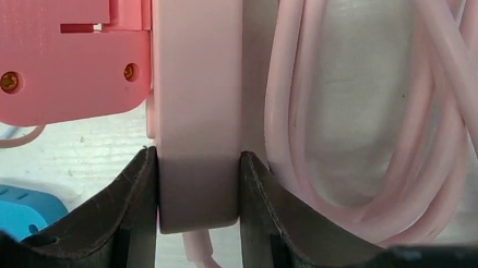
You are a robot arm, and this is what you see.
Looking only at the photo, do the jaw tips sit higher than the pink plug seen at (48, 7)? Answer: no
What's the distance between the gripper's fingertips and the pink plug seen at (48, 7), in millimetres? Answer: 70 millimetres
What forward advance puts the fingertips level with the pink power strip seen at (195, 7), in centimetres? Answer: 2.4 centimetres
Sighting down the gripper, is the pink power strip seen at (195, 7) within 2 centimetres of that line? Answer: no
